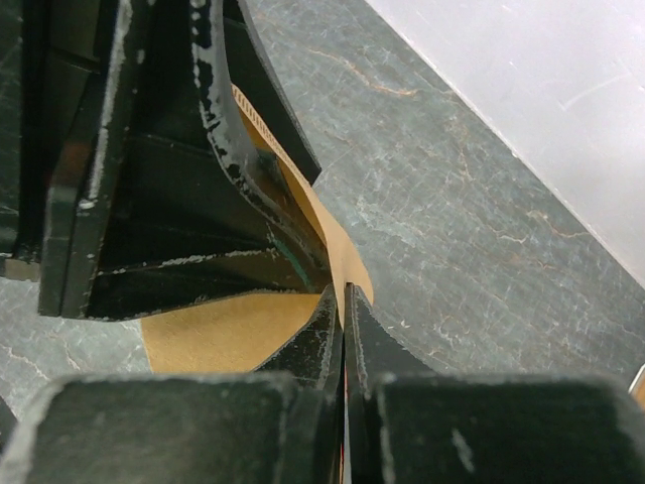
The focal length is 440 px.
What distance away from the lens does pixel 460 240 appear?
1.944 feet

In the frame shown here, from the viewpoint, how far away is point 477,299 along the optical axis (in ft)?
1.852

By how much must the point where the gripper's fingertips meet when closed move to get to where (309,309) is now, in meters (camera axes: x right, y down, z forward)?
(-0.012, 0.006, 0.009)

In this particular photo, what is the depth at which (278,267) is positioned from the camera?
5.44 inches

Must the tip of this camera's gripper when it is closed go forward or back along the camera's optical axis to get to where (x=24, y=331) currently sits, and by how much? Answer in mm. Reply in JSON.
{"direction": "forward", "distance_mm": 315}

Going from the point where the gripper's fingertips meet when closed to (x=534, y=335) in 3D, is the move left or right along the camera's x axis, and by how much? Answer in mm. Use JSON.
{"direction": "right", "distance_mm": 276}

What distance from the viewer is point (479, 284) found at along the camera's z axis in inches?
22.55

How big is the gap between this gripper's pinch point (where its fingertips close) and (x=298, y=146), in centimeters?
6.1

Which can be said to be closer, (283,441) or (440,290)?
(283,441)

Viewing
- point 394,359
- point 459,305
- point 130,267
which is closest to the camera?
point 394,359

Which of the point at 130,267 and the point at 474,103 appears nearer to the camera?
the point at 130,267

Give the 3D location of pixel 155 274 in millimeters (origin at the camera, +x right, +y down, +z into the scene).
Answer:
(-46, 9, 125)

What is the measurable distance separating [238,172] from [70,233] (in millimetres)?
38

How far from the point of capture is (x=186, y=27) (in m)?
0.084

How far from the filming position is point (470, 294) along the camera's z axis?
1.856 feet

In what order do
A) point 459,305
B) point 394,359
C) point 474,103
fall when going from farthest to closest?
point 474,103, point 459,305, point 394,359

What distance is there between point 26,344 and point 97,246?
45.1 cm

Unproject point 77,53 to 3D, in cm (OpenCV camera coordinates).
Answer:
(-4.5, -3.5, 8.2)

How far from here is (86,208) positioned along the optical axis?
93 mm

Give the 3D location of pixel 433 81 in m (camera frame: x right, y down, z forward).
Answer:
(0.180, -0.259, 0.689)

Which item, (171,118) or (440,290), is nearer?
(171,118)

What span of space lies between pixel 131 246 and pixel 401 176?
533 millimetres

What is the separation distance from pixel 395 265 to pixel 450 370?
0.482 feet

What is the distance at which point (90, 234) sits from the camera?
0.097 m

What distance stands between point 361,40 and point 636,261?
54.2cm

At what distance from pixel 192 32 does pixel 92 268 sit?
0.189ft

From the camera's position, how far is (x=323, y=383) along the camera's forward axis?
2.82 inches
